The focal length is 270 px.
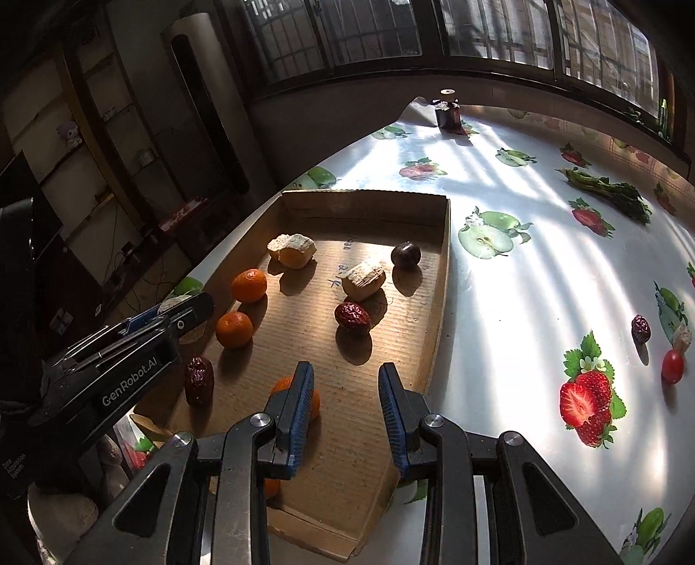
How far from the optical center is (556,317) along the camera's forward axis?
17.1 centimetres

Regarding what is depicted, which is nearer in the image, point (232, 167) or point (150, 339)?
point (150, 339)

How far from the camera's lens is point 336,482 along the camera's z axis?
139 mm

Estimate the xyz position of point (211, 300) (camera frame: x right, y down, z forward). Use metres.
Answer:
(-0.090, 0.000, 0.167)

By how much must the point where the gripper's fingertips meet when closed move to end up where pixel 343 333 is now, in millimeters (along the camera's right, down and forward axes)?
(-1, -11, 78)

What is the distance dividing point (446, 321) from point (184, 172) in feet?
6.342

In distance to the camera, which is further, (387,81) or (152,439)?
(387,81)

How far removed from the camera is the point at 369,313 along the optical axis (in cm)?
21.4

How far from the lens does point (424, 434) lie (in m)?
0.073

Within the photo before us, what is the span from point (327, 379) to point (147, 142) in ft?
6.388

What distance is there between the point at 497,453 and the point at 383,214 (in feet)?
0.851

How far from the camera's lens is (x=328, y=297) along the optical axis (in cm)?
23.3

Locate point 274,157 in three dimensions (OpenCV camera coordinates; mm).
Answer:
(-530, -1102, 1796)

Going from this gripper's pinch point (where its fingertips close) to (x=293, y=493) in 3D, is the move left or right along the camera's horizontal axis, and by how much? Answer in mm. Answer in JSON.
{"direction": "left", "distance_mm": 33}

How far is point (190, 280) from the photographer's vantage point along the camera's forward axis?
0.281m

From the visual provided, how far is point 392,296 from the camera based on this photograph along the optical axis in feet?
0.722

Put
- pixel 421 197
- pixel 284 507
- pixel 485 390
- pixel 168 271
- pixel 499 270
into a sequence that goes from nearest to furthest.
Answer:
pixel 284 507 < pixel 485 390 < pixel 499 270 < pixel 421 197 < pixel 168 271

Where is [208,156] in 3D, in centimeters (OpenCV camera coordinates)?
(-93.7, -99.7, 148.7)

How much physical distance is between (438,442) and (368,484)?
0.098 m

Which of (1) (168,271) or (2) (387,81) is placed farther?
(1) (168,271)

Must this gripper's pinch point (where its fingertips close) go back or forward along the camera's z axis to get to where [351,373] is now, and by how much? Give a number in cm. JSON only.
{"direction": "forward", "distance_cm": 5.5}

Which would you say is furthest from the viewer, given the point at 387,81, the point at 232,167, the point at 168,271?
the point at 232,167

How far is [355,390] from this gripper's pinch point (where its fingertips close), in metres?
0.054

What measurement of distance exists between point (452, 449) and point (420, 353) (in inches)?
4.84

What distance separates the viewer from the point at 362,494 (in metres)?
0.132

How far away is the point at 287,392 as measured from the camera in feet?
0.309

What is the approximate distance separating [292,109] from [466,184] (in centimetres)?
161.1
